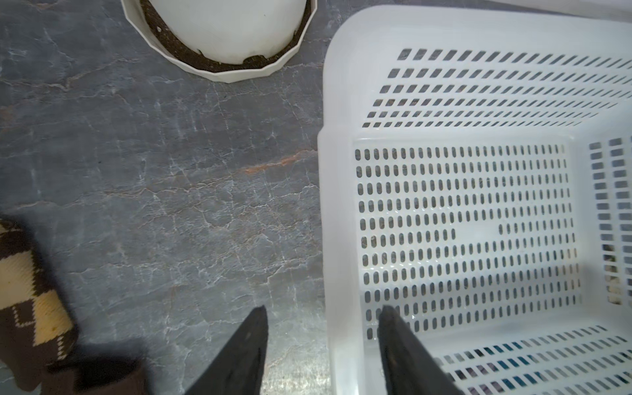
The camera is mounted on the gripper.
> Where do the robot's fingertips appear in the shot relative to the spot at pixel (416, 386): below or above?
Above.
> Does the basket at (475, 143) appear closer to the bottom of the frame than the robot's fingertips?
No.
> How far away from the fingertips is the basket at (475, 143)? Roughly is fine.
23 centimetres.
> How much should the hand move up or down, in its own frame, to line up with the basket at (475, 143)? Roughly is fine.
Up 3 centimetres.
